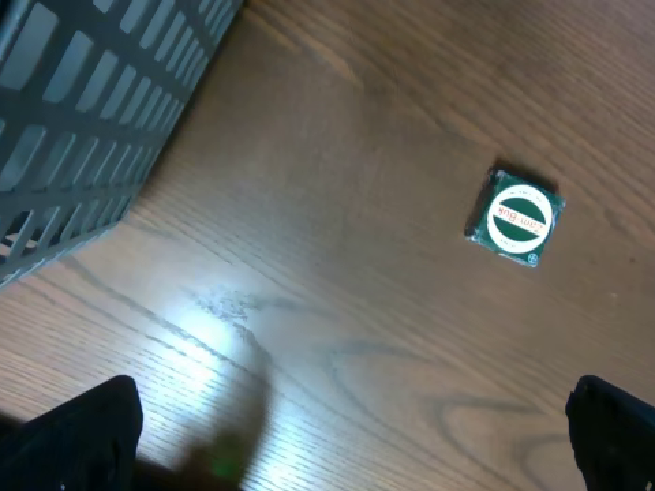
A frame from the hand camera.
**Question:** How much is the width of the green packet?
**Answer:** 6.4 centimeters

